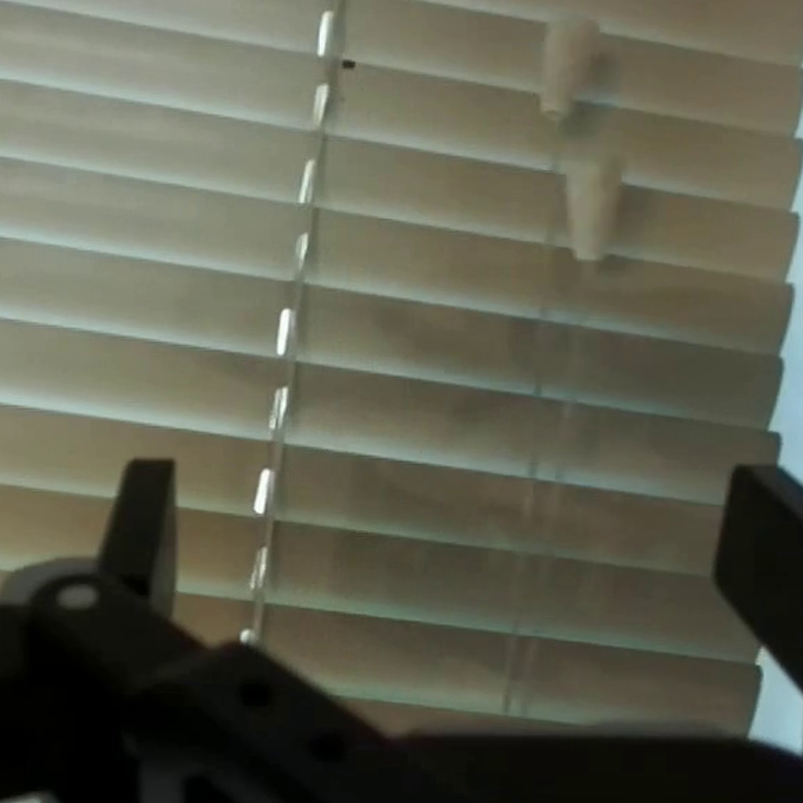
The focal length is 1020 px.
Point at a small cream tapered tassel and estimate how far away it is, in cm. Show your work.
Pixel: (573, 33)
Edges: (552, 117), (578, 17)
Apparent span = √((578 − 552)² + (117 − 17)²) = 103 px
Physical span ≈ 2.8 cm
Depth = focal length × physical span / apparent span = 1020 × 2.8 / 103 = 27.7 cm
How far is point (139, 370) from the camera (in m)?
0.24
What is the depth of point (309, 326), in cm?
24.3
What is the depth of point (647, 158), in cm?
25.9
